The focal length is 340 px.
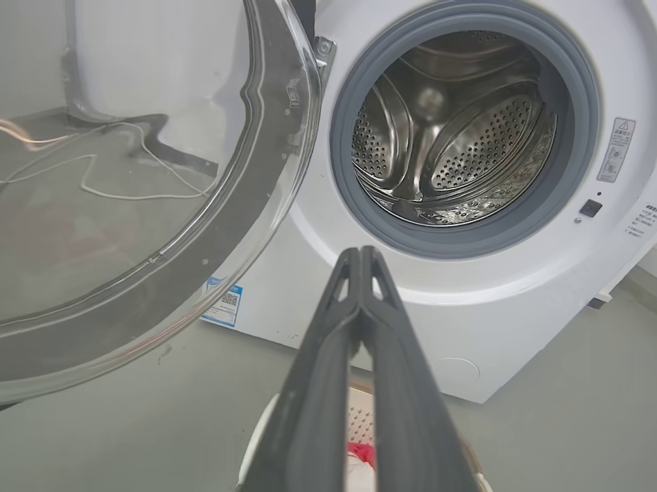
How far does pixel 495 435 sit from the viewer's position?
26.77 inches

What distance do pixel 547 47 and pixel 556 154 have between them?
14.7cm

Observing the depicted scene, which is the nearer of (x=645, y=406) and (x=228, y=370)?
(x=228, y=370)

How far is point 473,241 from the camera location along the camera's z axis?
50.6 cm

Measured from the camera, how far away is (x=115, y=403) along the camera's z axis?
22.29 inches

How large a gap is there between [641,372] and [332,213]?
1179mm

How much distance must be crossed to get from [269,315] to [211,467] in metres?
0.243

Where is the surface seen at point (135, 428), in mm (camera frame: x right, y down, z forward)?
(-290, 277, 544)

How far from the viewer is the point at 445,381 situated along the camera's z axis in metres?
0.672

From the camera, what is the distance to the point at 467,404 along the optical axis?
72.4 centimetres

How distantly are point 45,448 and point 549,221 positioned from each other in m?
0.782

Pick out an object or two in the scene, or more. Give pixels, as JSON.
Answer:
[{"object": "door", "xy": [89, 191]}]

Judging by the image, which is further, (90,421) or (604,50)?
(90,421)

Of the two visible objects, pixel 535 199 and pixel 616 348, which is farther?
pixel 616 348

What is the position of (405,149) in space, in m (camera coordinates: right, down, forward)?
(0.193, -0.243, 0.826)

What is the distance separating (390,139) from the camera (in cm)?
81.1

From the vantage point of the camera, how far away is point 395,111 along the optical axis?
0.778 metres

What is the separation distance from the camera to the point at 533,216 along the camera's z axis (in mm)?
464
